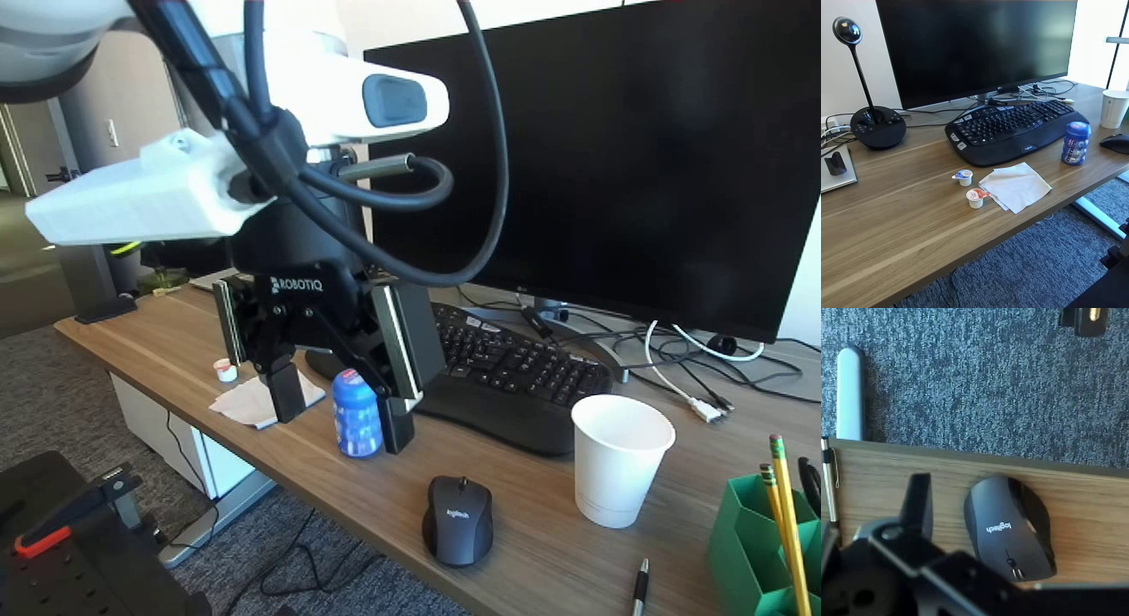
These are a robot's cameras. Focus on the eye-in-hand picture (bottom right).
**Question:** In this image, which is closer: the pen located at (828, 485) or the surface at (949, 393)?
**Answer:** pen located at (828, 485)

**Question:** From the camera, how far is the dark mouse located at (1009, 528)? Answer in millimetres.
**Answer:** 344

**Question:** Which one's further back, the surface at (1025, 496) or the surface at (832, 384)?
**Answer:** surface at (832, 384)

